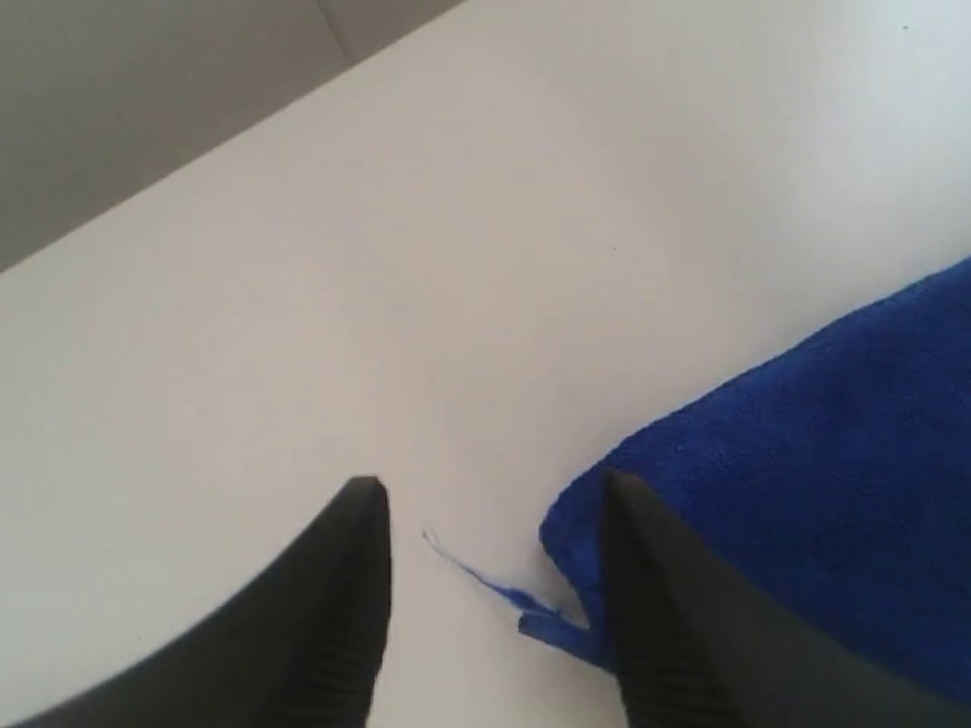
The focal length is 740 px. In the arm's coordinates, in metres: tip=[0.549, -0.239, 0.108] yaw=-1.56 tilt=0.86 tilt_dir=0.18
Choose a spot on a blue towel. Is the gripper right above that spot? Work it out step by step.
Blue towel: at (821, 469)
Going straight down, the gripper lands at: (555, 607)
Gap right in the picture ≈ 0.071 m
Gap up in the picture ≈ 0.031 m
Picture right, in the arm's axes = (cos(yaw), sin(yaw)) = (cos(-1.56), sin(-1.56)) = (0.011, -1.000)
Picture up, in the arm's axes = (-sin(yaw), cos(yaw)) = (1.000, 0.011)
Move = gap right · picture right + gap up · picture up = 0.071 · (0.011, -1.000) + 0.031 · (1.000, 0.011) = (0.032, -0.071) m
New position = tip + move = (0.549, -0.239) + (0.032, -0.071) = (0.581, -0.310) m
Distance to move = √(0.032² + (-0.071)²) = 0.078 m
Lined up (within 0.02 m)? 0.078 ≥ 0.02, so no
